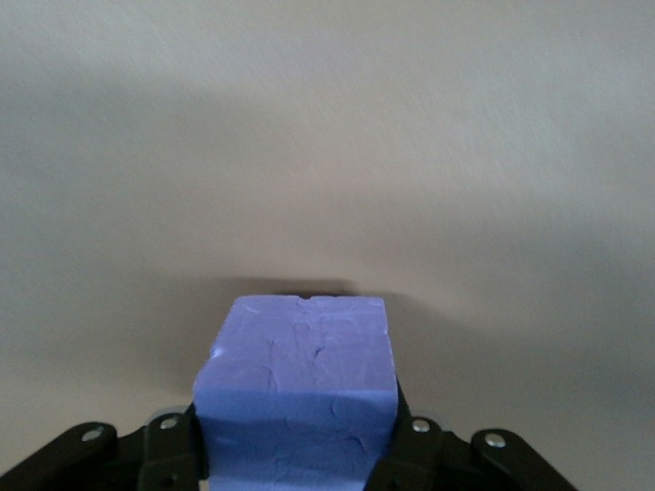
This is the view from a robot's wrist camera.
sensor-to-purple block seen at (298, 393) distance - 4.2 inches
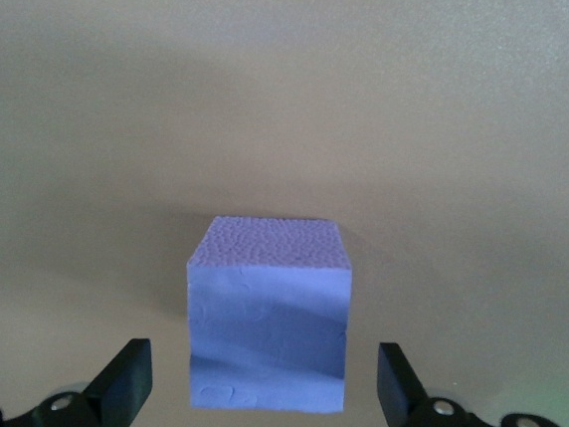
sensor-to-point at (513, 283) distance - 7.7 inches
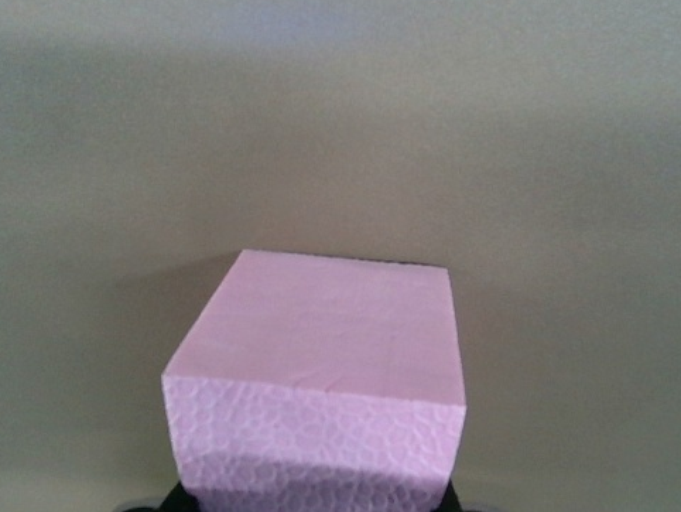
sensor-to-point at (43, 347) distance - 6.8 inches
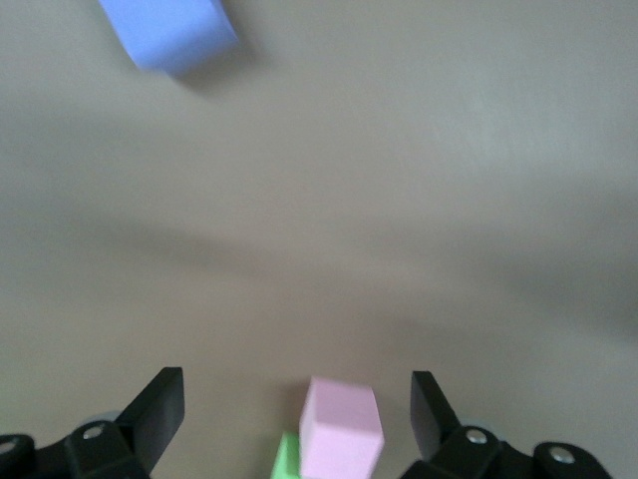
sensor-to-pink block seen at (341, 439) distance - 12.5 inches
